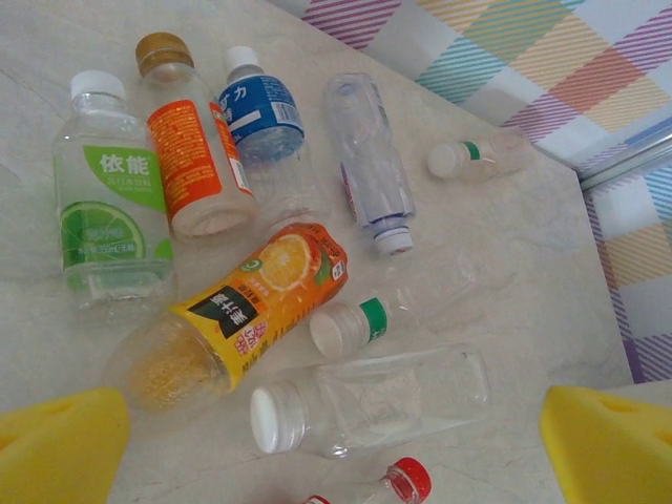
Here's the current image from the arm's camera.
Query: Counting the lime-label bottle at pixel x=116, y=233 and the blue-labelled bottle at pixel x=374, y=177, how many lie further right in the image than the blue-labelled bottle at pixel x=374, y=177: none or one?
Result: none
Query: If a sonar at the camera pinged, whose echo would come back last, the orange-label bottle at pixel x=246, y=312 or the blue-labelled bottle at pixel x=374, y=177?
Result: the blue-labelled bottle
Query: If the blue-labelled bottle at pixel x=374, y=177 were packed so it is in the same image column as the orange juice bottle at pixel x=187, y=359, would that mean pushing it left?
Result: yes
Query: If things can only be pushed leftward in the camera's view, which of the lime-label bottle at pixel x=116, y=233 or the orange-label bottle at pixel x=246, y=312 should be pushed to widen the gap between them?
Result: the lime-label bottle
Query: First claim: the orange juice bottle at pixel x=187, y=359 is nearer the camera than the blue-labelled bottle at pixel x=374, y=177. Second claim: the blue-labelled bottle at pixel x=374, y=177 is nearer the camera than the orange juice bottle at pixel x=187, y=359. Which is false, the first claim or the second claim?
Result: the second claim
